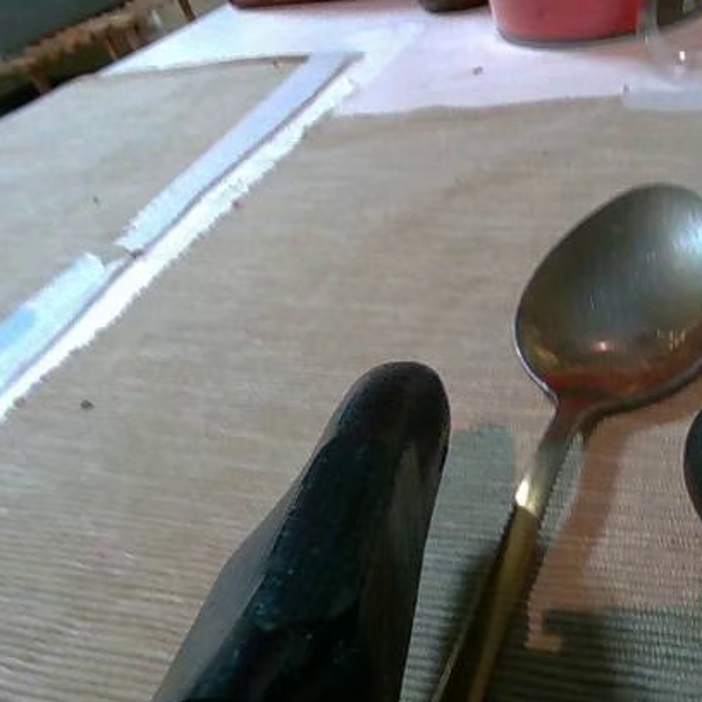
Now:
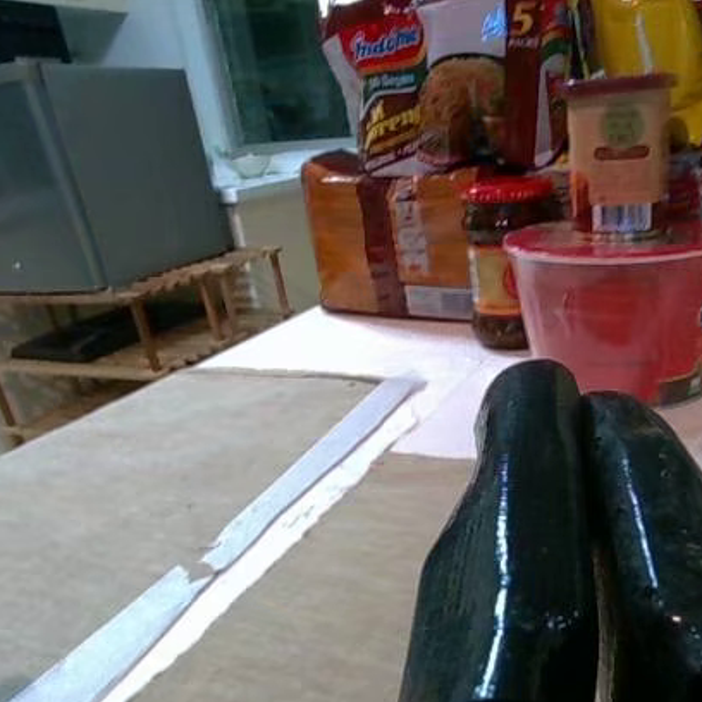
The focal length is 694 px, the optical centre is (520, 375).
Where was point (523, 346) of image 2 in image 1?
[476, 1]
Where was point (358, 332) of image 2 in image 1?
[278, 21]
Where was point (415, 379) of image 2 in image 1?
[350, 51]
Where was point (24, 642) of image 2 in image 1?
out of view
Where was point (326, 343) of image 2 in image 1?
[240, 35]
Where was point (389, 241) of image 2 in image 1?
out of view
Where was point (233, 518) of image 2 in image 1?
[148, 203]
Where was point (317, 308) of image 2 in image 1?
[227, 6]
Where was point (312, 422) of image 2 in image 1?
[232, 106]
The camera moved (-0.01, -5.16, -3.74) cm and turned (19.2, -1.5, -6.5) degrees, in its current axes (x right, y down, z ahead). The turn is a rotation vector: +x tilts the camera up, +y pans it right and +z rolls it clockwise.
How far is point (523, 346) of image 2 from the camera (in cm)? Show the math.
Match in image 1: (476, 1)
Lens distortion: small
With the camera's turn undone = (476, 1) rotated by (-19.2, 1.5, 6.5) degrees = (524, 262)
Shift in y = 262 - 346 = -84 px
Pixels from centre = 262 - 375 = -113 px
Depth = (focal length · move down - pixels from centre · move ahead) / shift = (694 · (-5.16) - (-113) · (-3.74)) / (-84) = (-3581.04 - 422.62) / (-84) = -4003.66 / (-84) = 47.7 cm
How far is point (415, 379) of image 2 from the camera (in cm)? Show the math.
Match in image 1: (350, 51)
Lens distortion: small
With the camera's turn undone = (350, 51) rotated by (-19.2, 1.5, 6.5) degrees = (406, 291)
Shift in y = 291 - 379 = -88 px
Pixels from centre = 291 - 375 = -84 px
Depth = (focal length · move down - pixels from centre · move ahead) / shift = (694 · (-5.16) - (-84) · (-3.74)) / (-88) = (-3581.04 - 314.16) / (-88) = -3895.2 / (-88) = 44.3 cm
